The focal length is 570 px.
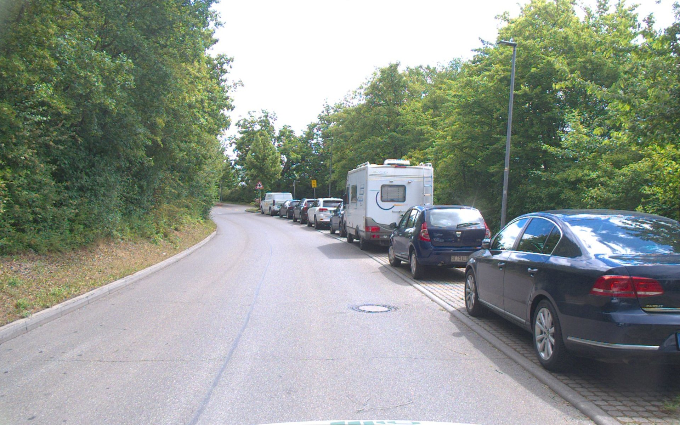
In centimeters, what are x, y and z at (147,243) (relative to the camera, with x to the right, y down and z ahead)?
(-575, 96, 1663)

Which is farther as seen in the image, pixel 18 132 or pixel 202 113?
pixel 202 113

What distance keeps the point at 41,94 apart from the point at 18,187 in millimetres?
1687

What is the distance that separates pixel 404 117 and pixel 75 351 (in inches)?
1441

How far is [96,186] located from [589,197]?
12093 mm

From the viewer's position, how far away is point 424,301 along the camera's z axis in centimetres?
943

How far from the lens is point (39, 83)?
31.7 feet

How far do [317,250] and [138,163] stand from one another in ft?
21.7

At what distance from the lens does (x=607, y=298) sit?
437cm

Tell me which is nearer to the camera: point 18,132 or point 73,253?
point 18,132

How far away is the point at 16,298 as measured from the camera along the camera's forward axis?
305 inches

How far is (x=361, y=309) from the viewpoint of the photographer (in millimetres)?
8718

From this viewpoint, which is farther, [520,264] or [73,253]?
[73,253]

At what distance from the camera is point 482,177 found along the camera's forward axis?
996 inches

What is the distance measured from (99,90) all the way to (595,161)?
12.5 metres

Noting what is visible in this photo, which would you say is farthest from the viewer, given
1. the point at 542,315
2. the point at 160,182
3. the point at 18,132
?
the point at 160,182

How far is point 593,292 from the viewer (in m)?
4.73

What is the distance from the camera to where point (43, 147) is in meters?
10.9

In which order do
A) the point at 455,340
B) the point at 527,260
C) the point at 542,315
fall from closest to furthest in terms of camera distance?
the point at 542,315 < the point at 527,260 < the point at 455,340

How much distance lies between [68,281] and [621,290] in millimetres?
8528

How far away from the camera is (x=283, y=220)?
4452 centimetres

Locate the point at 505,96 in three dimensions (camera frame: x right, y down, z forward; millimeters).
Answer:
(5690, -3794, 20290)

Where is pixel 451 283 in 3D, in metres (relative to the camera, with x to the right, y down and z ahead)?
(2.13, 1.42, 11.49)
